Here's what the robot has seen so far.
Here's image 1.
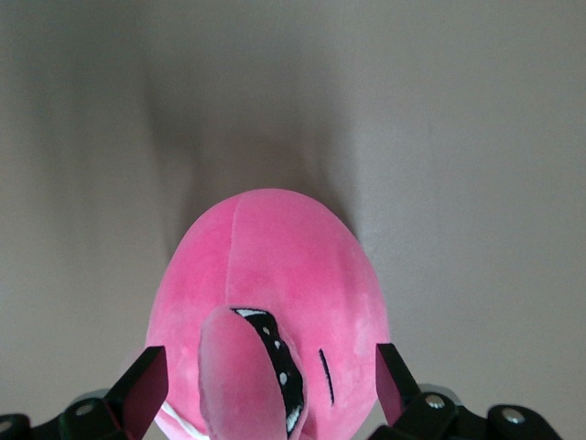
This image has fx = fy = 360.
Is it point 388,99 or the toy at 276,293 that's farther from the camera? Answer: Point 388,99
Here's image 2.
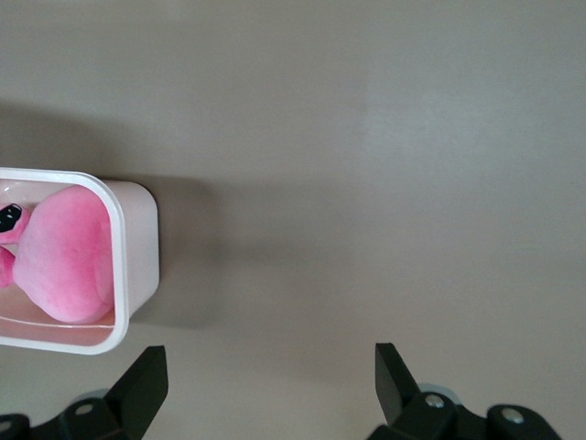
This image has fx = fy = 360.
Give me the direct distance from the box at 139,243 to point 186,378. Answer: 11.0 inches
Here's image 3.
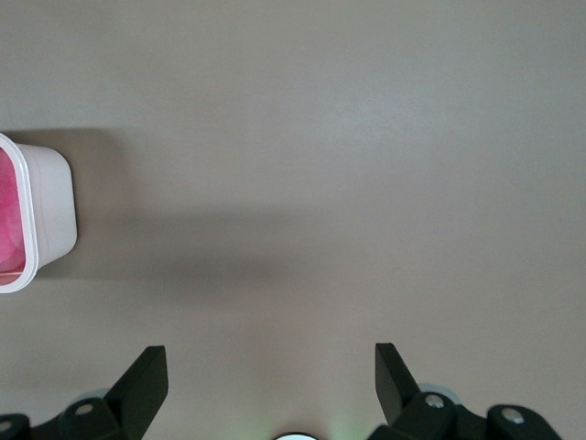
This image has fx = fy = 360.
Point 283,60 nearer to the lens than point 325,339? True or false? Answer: True
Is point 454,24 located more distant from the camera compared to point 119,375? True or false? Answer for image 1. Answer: False
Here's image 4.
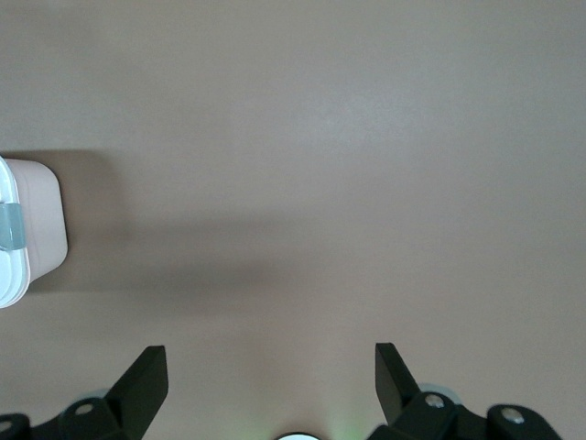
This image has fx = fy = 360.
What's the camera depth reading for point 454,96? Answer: 23.1 inches
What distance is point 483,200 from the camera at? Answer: 24.2 inches
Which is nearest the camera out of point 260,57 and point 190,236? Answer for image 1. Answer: Point 190,236
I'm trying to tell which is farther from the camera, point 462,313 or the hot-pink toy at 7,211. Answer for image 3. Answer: Point 462,313
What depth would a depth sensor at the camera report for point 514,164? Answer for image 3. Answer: 22.8 inches
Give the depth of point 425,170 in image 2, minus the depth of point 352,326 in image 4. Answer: -6.7 inches
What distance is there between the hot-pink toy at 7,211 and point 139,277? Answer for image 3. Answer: 9.0 inches
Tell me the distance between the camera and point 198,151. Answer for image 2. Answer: 21.0 inches
